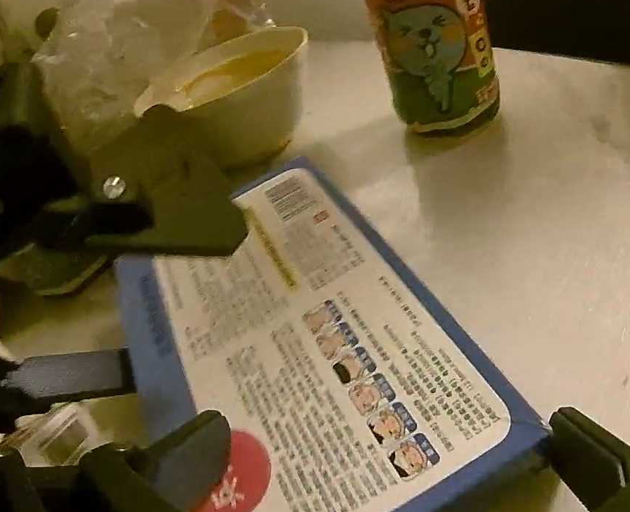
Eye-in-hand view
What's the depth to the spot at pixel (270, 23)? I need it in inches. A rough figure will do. 15
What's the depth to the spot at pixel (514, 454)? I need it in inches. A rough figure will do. 5
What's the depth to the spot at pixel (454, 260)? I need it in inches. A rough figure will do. 9
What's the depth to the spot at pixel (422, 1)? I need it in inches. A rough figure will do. 9
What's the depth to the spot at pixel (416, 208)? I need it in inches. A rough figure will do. 10
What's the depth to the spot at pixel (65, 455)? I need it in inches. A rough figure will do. 8
